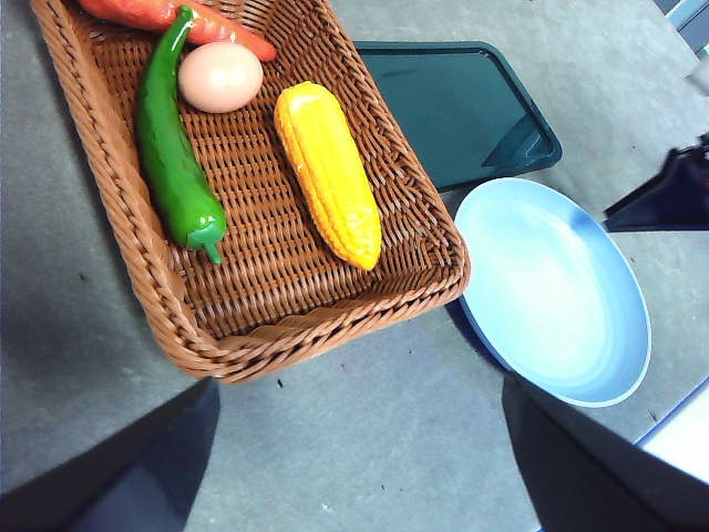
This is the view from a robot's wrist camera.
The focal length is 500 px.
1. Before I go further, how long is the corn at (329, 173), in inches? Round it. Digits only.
5
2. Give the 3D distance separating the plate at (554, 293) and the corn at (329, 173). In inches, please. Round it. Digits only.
9
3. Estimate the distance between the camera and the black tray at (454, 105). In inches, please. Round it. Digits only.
20
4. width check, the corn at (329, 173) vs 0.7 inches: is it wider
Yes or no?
Yes.
